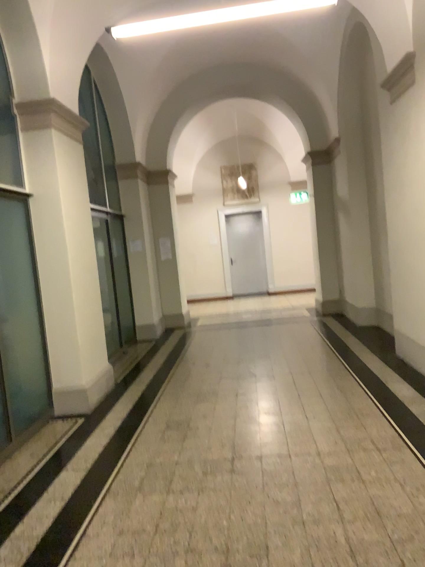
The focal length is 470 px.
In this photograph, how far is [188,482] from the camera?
3029 millimetres

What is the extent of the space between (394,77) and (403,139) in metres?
0.69

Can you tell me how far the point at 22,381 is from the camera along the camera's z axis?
4.21m

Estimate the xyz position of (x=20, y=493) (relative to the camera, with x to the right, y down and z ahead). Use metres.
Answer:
(-1.25, 1.41, 3.08)

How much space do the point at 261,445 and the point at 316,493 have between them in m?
0.75

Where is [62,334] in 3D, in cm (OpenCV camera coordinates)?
(-147, 56, 466)

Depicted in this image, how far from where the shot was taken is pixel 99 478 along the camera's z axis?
3.26 metres

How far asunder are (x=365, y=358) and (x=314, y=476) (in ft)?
7.35

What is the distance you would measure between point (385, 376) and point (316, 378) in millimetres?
670

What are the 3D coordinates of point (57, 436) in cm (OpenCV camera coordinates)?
(-131, 136, 405)

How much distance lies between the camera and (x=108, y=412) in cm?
457

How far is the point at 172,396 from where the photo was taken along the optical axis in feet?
16.0

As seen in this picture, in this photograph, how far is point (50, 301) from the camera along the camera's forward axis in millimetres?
4613

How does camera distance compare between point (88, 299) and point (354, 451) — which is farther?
point (88, 299)

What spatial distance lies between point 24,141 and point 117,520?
11.3 feet

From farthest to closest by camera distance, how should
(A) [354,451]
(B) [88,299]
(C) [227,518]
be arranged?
(B) [88,299] → (A) [354,451] → (C) [227,518]

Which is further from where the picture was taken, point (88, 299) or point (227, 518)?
point (88, 299)

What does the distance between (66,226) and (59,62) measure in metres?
1.57

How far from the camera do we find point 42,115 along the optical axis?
447 cm

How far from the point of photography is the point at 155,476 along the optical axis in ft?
10.4

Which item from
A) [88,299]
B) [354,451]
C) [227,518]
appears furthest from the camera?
[88,299]

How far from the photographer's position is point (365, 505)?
2.62 meters
